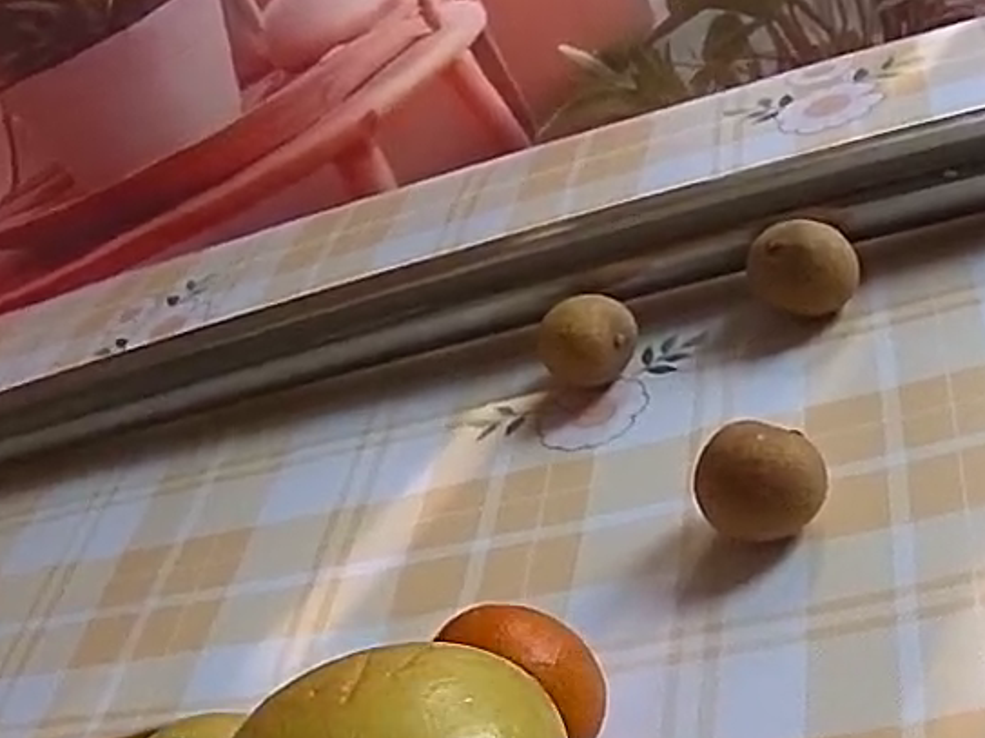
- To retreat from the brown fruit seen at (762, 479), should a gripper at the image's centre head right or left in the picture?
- Left
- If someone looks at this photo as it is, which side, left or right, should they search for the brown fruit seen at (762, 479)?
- Right
